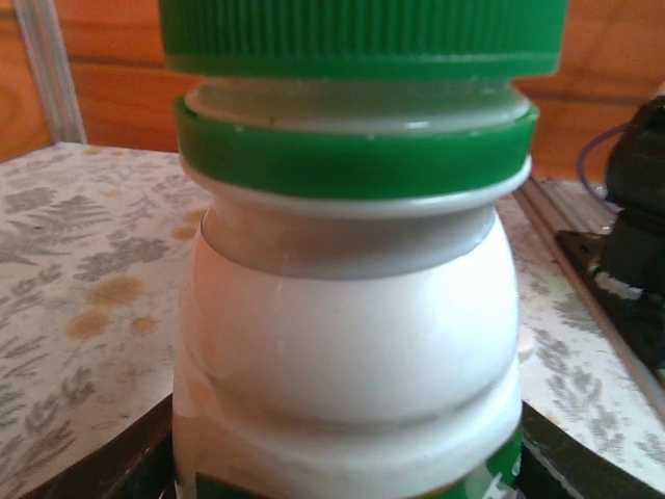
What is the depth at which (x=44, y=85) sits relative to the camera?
2.120ft

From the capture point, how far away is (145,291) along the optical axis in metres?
0.325

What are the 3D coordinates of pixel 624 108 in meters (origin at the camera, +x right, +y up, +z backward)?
(0.419, 0.201, -0.575)

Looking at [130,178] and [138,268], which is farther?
[130,178]

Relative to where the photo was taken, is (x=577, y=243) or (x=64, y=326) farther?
(x=577, y=243)

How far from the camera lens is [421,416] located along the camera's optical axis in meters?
0.055

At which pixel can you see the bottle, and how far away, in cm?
(347, 312), 5.4 cm

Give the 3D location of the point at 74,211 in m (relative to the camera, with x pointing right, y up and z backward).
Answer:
(-0.284, 0.041, -0.440)

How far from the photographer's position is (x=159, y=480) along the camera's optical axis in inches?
2.57

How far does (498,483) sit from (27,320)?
330 millimetres

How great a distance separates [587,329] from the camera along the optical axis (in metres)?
0.318

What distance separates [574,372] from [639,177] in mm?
152

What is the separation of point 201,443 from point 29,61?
792 mm

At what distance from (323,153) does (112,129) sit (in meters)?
0.770

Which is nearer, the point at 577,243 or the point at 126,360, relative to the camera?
the point at 126,360

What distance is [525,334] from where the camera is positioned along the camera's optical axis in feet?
1.003

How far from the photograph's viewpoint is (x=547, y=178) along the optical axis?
24.93 inches

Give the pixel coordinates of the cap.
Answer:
[363, 37]

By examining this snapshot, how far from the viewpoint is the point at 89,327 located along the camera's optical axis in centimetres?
28.4
